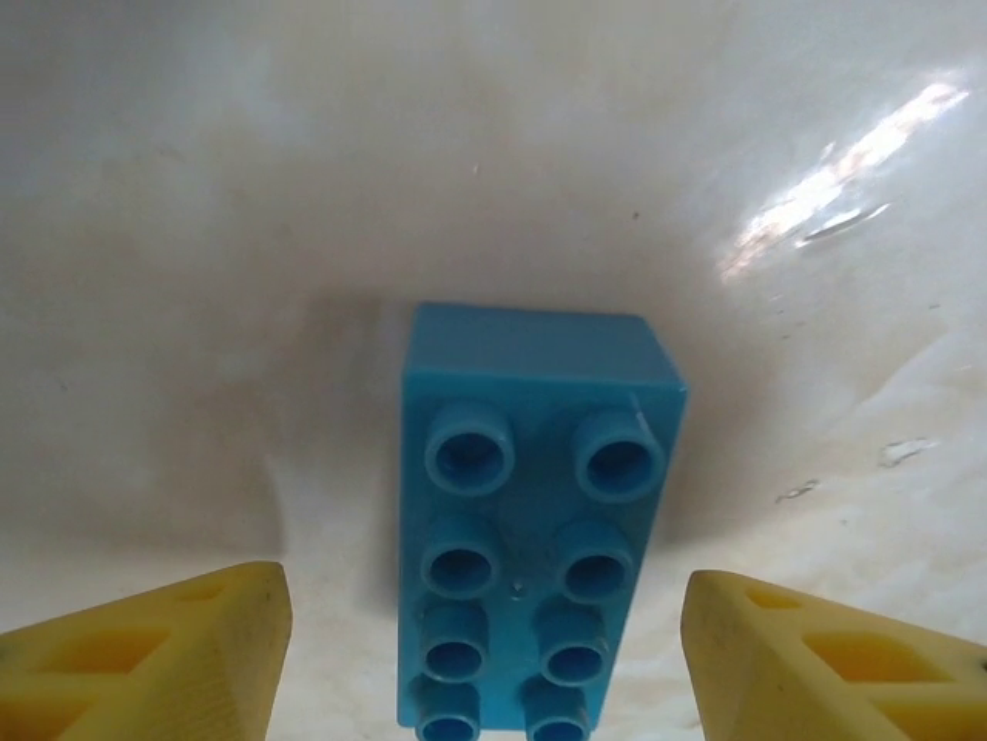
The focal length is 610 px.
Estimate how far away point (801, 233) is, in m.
0.077
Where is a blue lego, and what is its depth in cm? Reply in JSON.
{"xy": [543, 416], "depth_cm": 6.7}
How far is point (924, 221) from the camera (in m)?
0.077
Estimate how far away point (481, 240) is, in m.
0.077
